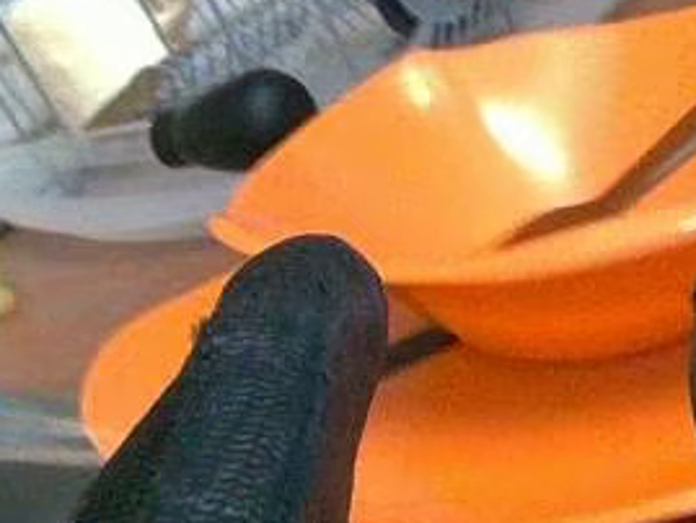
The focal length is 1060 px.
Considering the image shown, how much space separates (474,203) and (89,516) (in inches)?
11.42

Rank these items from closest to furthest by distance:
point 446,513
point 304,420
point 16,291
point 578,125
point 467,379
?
point 304,420 → point 446,513 → point 467,379 → point 578,125 → point 16,291

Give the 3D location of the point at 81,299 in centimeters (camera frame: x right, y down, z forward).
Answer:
(-11.3, 1.6, 46.1)

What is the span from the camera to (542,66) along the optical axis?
369 millimetres

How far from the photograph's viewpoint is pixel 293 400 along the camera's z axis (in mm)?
72

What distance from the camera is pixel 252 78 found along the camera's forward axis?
0.453m

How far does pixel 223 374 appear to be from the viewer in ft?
0.244

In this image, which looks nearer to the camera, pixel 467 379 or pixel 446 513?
pixel 446 513

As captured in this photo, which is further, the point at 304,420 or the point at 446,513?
the point at 446,513

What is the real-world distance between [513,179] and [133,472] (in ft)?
0.980

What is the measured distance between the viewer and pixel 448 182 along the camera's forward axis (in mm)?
352

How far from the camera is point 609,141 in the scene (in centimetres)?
35.2

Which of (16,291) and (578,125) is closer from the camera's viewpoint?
(578,125)

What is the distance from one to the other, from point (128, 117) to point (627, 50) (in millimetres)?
306

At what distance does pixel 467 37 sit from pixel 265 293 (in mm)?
518

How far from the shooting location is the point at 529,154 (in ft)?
1.179

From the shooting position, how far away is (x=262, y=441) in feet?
0.224

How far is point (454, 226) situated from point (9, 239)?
0.302 m

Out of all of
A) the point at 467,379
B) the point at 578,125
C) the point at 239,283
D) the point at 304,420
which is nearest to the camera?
the point at 304,420

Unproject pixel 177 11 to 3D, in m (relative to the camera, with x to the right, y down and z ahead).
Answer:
(-0.090, -0.133, 0.560)

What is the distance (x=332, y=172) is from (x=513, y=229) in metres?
0.063

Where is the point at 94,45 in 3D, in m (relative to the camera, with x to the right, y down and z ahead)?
(-0.131, -0.112, 0.551)

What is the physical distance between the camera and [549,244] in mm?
206
